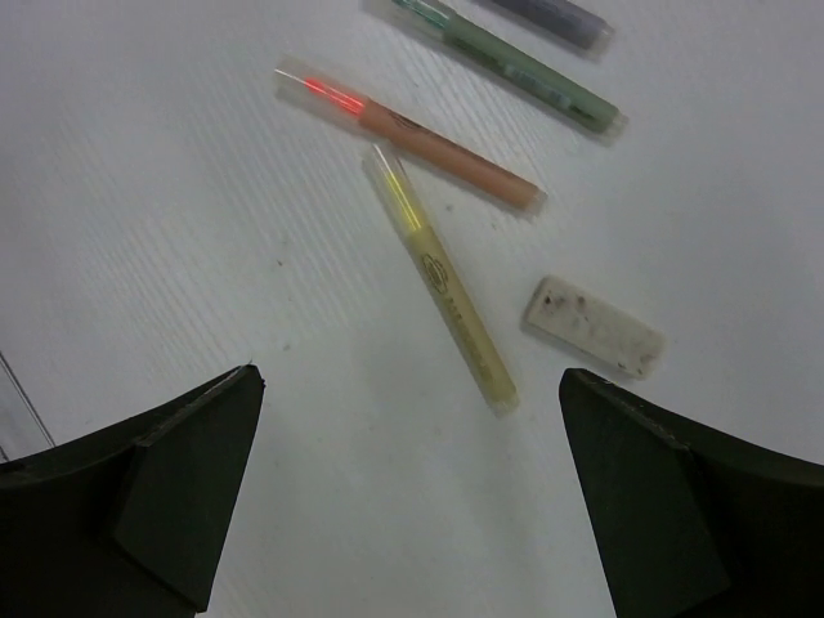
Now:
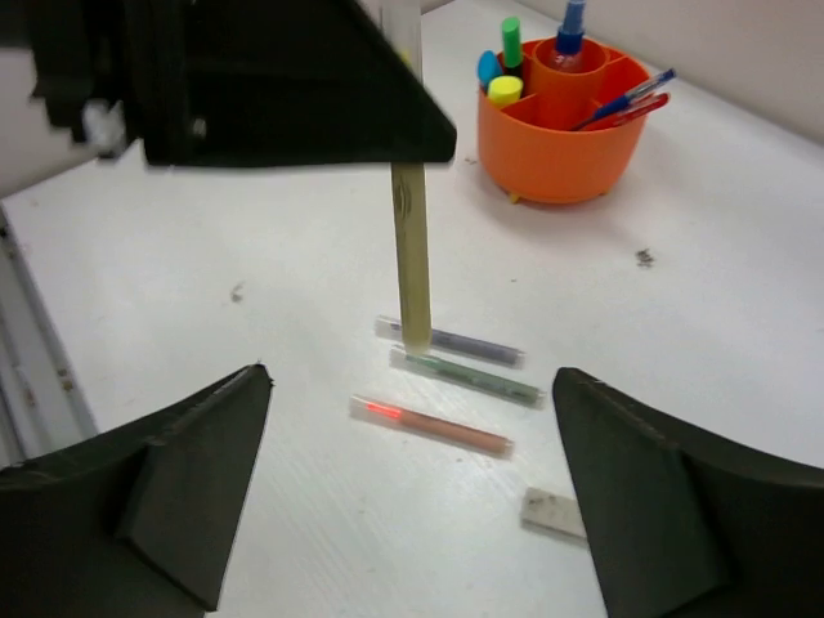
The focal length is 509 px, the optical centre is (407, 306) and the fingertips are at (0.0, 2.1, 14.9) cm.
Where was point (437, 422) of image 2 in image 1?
[425, 137]
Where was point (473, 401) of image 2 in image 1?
[497, 107]
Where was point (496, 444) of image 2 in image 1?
[517, 194]
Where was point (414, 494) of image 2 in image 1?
[363, 248]
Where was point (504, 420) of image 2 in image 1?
[541, 153]
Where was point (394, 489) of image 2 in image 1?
[333, 234]
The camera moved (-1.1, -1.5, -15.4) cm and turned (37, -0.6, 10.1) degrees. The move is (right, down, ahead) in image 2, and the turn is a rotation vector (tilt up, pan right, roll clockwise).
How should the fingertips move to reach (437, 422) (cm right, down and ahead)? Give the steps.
Same point in image 1: (425, 137)
Lens distortion: small
With the camera's turn undone = (425, 137) rotated by (-37, 0.6, -10.1) degrees = (431, 475)
Parallax in y = 475 - 422 = 53 px
Pixels from centre = 475 - 306 = 169 px
Depth = (focal length * move down - pixels from centre * move ahead) / parallax = (509 * (-1.5) - 169 * (-15.4)) / 53 = (-763.5 - (-2602.6)) / 53 = 1839.1 / 53 = 34.7 cm
Right of the camera = (x - centre x) * depth / focal length = (437 - 407) * 34.7 / 509 = 2.0 cm
Down from the camera = (y - centre y) * depth / focal length = (422 - 306) * 34.7 / 509 = 7.9 cm
Offset = (right, down, depth) - fingertips = (2.0, 7.9, 34.7) - (0.0, 2.1, 14.9) = (2.0, 5.8, 19.8) cm
Would closing now pinch that exact spot? no
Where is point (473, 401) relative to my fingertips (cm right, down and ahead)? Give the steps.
Same point in image 1: (497, 107)
Lens distortion: small
With the camera's turn undone = (497, 107) rotated by (-37, 0.6, -10.1) degrees = (493, 434)
Parallax in y = 434 - 401 = 33 px
Pixels from centre = 434 - 306 = 128 px
Depth = (focal length * move down - pixels from centre * move ahead) / parallax = (509 * (-1.5) - 128 * (-15.4)) / 33 = (-763.5 - (-1971.2)) / 33 = 1207.7 / 33 = 36.6 cm
Right of the camera = (x - centre x) * depth / focal length = (473 - 407) * 36.6 / 509 = 4.7 cm
Down from the camera = (y - centre y) * depth / focal length = (401 - 306) * 36.6 / 509 = 6.8 cm
Offset = (right, down, depth) - fingertips = (4.7, 6.8, 36.6) - (0.0, 2.1, 14.9) = (4.7, 4.7, 21.7) cm
Would closing now pinch that exact spot? no
